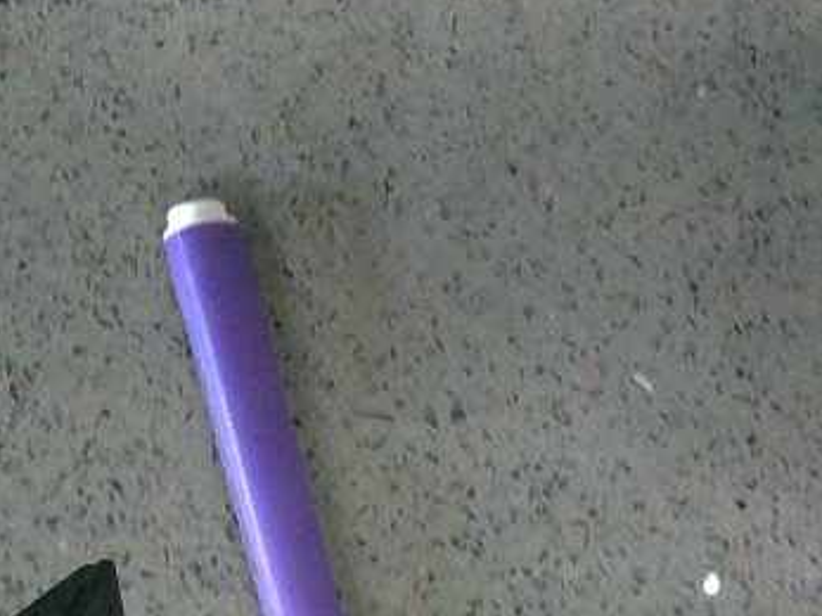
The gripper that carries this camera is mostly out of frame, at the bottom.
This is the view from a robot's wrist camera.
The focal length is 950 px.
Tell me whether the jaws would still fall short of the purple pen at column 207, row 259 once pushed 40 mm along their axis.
Yes

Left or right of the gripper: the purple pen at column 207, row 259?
left

